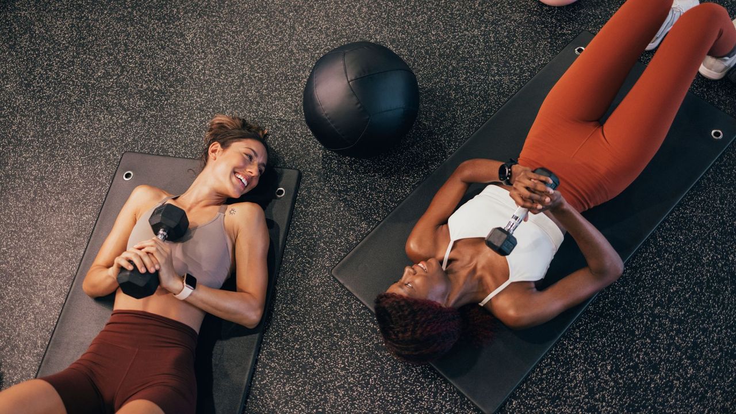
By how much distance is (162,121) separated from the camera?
226 centimetres

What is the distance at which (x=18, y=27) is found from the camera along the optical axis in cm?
257

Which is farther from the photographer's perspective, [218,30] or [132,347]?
[218,30]

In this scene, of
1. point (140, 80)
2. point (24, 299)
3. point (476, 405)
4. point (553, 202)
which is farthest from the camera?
point (140, 80)

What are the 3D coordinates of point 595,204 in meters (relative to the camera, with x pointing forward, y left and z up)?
(1.65, -0.79, 0.01)

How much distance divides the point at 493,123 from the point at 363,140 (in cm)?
61

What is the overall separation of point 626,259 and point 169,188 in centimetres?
180

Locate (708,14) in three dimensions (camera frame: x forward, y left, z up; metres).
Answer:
(1.57, -1.12, 0.64)

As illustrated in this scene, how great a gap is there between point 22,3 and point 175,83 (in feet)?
3.69

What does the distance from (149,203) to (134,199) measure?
66mm

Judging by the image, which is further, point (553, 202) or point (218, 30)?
point (218, 30)

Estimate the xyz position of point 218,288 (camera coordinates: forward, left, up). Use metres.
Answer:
(1.72, 0.54, -0.29)

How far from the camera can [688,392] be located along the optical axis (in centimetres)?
168

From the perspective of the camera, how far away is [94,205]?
6.94 ft

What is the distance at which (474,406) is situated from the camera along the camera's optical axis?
169cm

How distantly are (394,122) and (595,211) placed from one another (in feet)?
2.70

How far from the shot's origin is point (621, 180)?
1.58m

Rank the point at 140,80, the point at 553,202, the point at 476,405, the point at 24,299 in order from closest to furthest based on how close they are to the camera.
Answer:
the point at 553,202, the point at 476,405, the point at 24,299, the point at 140,80

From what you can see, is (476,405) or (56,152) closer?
(476,405)

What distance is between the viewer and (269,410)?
1752 mm

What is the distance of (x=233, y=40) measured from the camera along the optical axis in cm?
242

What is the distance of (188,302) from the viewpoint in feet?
5.38

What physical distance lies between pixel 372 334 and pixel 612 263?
2.87 feet
